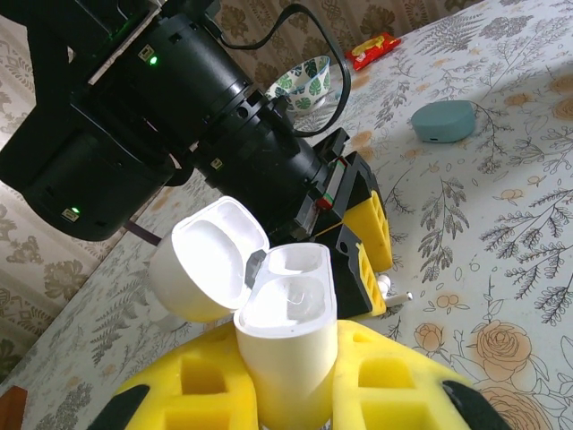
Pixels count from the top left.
With the gripper opened to 100 mm, will the charging case at (442, 121) fit between the fingers?
=> yes
For the leaf-patterned bowl and the charging case at (442, 121), which is farther from the camera?
=> the leaf-patterned bowl
Find the real distance, not the image one, between the charging case at (442, 121) and the leaf-patterned bowl at (305, 85). I need it in millimetres.
=> 250 mm
